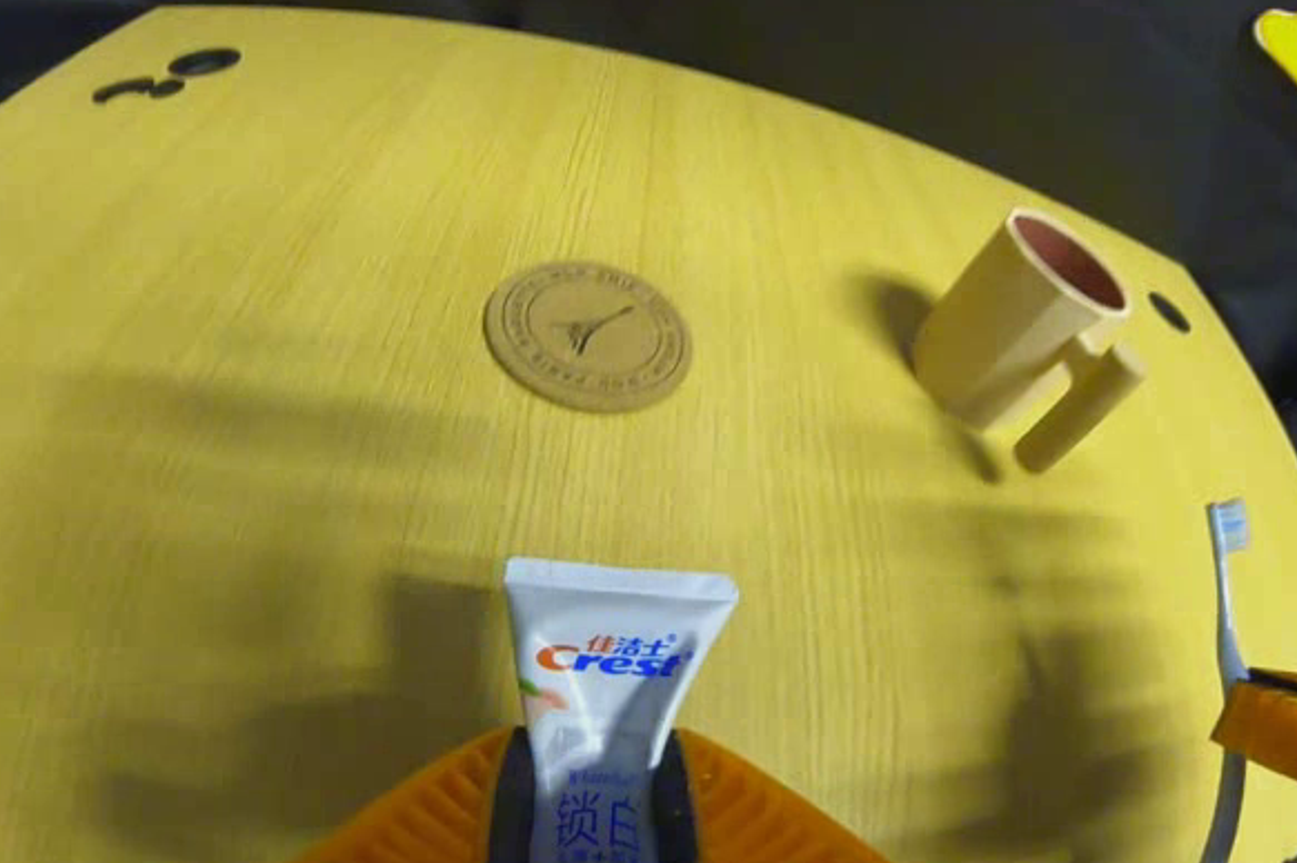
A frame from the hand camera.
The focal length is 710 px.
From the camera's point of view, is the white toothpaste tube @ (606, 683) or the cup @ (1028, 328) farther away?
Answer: The cup lies farther out.
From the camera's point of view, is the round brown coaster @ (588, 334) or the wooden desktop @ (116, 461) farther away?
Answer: The round brown coaster lies farther out.
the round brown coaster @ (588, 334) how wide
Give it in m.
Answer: 0.090 m or so.
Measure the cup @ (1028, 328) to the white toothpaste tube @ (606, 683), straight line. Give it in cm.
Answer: 26.7 cm
